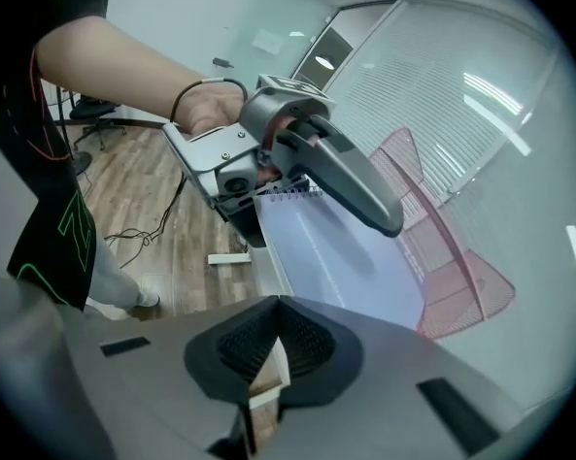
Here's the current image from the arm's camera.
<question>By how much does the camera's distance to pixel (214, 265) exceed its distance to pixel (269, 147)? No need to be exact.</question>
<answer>Around 833mm, I think.</answer>
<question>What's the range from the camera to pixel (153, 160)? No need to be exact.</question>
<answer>Somewhere near 1066mm.</answer>
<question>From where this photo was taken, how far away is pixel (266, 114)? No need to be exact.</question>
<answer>Maybe 90mm.</answer>
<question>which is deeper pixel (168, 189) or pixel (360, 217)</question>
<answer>Looks like pixel (168, 189).</answer>
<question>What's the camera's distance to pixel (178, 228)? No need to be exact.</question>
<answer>Somewhere near 928mm.</answer>
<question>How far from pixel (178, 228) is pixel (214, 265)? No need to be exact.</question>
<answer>That's roughly 396mm.</answer>
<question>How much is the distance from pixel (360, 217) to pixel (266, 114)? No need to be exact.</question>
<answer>Around 106mm, point to point.</answer>
